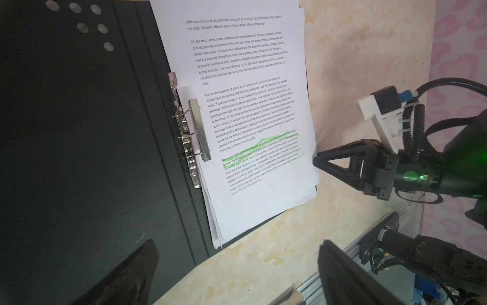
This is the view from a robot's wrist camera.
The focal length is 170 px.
| planar gripper move to the metal clip at (199, 128) | Left by 4.6 cm, up by 1.6 cm. |
| forward gap from the fingertips along the gripper's axis to the metal clip at (199, 128) | 14.4 cm. |
